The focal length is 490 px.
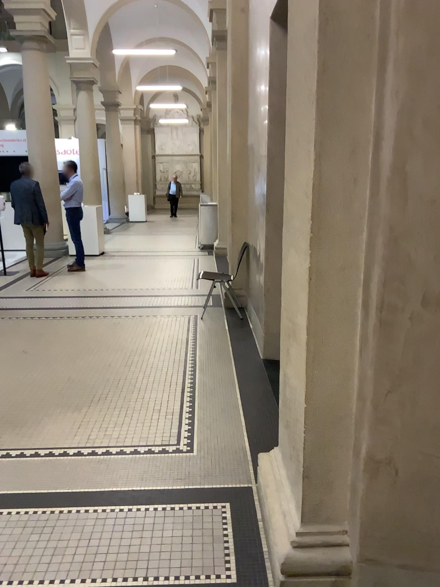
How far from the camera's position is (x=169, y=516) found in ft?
7.41

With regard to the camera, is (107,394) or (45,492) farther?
(107,394)

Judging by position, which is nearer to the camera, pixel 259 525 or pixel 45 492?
pixel 259 525

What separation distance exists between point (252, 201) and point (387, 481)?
3.25m

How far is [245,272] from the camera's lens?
4.82m

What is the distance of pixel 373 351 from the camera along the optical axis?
1.54m

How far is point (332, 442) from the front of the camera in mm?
1739

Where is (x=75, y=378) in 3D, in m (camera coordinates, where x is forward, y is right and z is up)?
(3.82, -1.14, -0.68)

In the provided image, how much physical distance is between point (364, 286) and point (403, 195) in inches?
12.4

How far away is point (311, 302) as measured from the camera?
160 cm

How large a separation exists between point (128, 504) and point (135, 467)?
0.95 feet

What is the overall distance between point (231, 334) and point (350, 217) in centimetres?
327

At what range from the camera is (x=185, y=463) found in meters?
2.66

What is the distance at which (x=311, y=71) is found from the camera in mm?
1477

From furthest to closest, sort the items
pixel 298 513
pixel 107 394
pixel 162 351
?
pixel 162 351
pixel 107 394
pixel 298 513

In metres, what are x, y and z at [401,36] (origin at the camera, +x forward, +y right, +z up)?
(1.33, 0.49, 0.69)

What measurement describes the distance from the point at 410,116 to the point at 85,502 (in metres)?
2.16

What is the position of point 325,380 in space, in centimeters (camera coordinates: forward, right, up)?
(168, 36, -31)

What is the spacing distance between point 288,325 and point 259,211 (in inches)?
99.1

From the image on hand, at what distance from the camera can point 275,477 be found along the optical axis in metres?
2.15

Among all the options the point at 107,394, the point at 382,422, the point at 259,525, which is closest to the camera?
the point at 382,422

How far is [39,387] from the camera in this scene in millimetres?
3670

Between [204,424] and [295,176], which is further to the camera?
[204,424]
